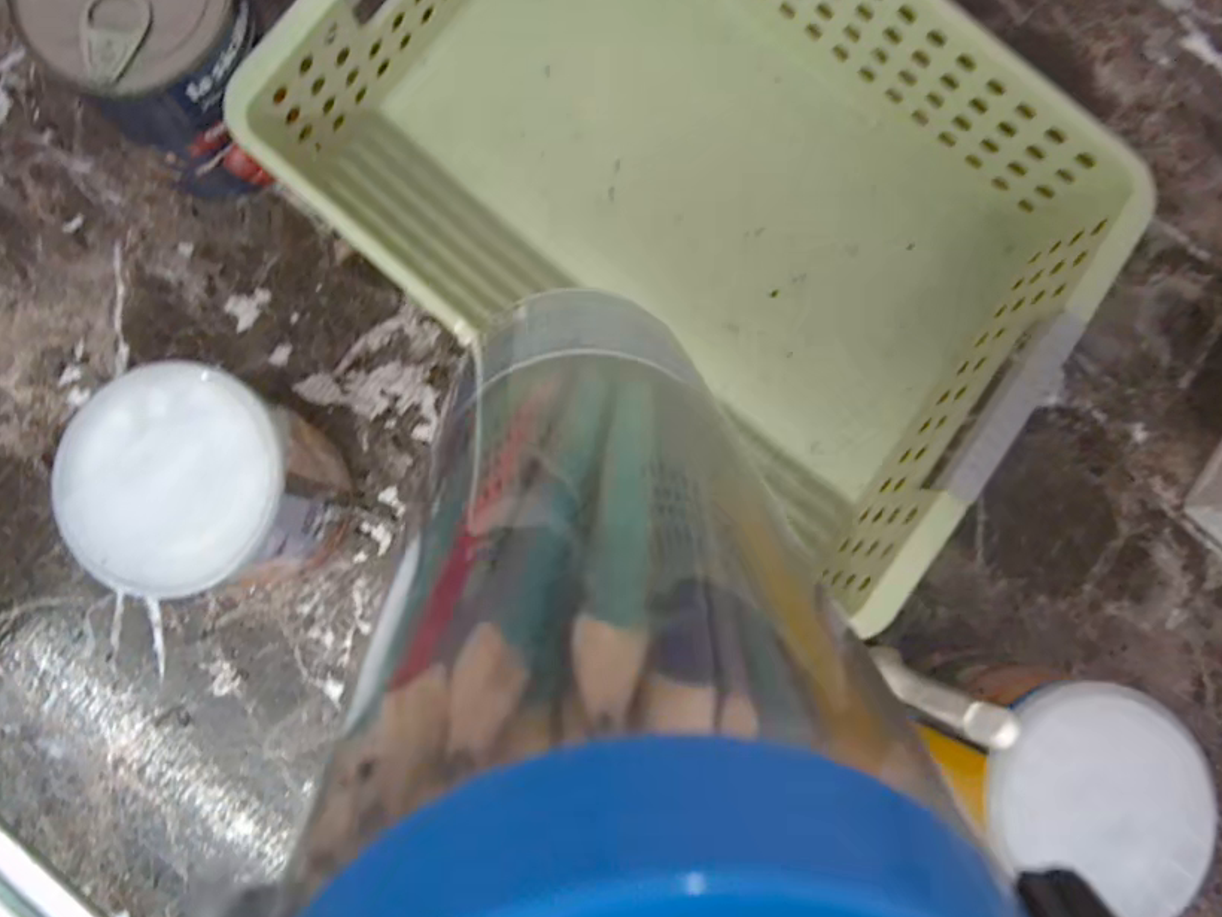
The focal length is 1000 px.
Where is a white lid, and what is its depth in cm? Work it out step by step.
Position in the image: (172, 454)
Endpoints: (52, 480), (283, 480)
Span in pixels = 283 - 52 = 231 px
Real span ≈ 6.7 cm
Depth = focal length * real span / span in pixels = 1000 * 6.7 / 231 = 29.0 cm
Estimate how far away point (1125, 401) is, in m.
0.456
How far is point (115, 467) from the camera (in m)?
0.300
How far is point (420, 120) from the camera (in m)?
0.448
